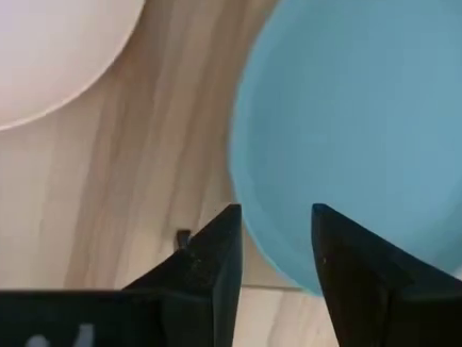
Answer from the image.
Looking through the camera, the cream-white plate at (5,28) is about seventeen centimetres away.
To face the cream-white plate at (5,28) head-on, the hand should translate thirteen centimetres left and six centimetres up.
